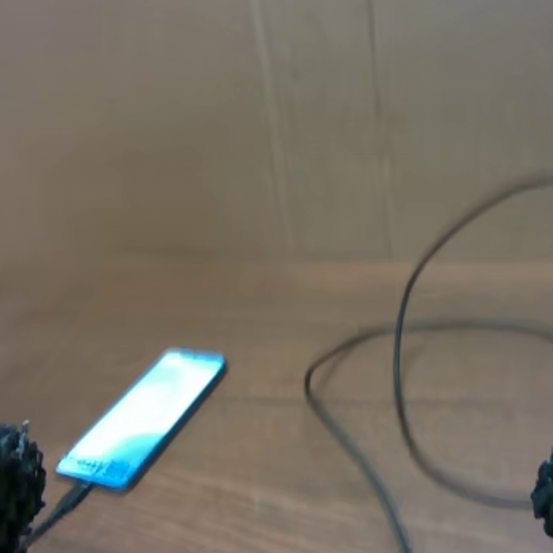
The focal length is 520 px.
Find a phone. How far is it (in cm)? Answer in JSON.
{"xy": [112, 456], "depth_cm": 40.8}
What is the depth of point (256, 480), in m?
0.375
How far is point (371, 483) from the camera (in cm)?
35.6
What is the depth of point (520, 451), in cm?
35.9
